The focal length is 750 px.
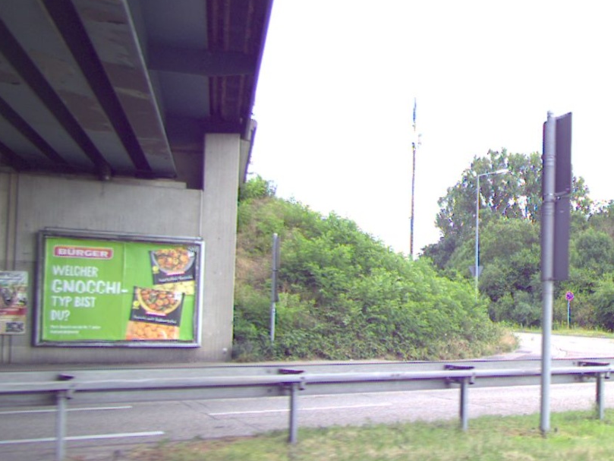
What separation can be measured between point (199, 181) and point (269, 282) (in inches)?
129

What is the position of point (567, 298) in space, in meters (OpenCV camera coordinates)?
(20.34, 5.09, 56.04)

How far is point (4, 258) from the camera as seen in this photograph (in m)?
20.0

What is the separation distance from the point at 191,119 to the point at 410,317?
8800 millimetres

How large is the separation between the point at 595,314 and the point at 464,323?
1210 inches

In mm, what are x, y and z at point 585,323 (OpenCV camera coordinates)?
(21010, 6747, 53722)

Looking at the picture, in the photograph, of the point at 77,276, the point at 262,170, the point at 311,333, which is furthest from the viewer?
the point at 262,170

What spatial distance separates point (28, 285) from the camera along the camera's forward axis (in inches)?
787

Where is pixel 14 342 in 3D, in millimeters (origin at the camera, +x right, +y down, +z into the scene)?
(-6932, 2690, 19854)

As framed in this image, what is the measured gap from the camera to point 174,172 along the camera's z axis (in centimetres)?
2258

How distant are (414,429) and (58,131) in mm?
12396

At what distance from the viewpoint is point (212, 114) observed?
2209cm

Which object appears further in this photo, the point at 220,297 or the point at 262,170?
the point at 262,170

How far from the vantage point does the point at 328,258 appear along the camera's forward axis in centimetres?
2632

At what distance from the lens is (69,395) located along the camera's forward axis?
23.3 ft

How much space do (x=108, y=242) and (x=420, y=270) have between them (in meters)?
13.6

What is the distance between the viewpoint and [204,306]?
21061 millimetres

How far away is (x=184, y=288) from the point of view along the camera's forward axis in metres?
20.8

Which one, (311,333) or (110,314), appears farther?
(311,333)

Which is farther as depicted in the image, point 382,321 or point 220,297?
point 382,321

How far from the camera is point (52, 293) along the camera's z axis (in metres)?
20.1

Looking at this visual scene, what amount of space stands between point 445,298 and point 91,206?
1260 centimetres

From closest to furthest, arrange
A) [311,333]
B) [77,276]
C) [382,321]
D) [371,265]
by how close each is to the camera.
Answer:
[77,276]
[311,333]
[382,321]
[371,265]
